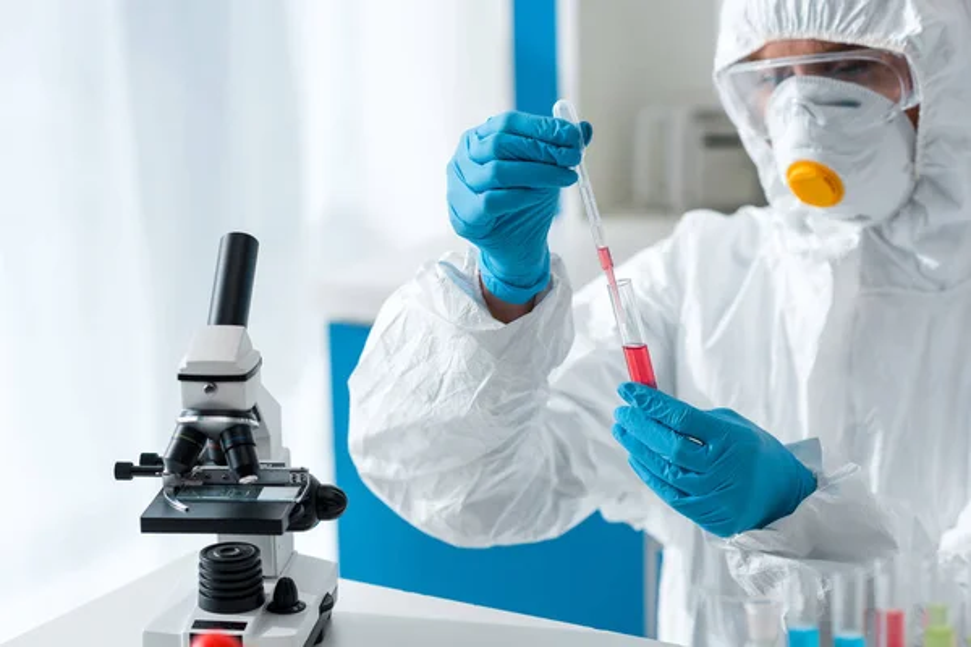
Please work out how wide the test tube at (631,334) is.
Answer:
approx. 1.5 cm
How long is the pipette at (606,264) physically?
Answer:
approx. 18.8 cm
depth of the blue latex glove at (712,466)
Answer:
approx. 114.5 cm
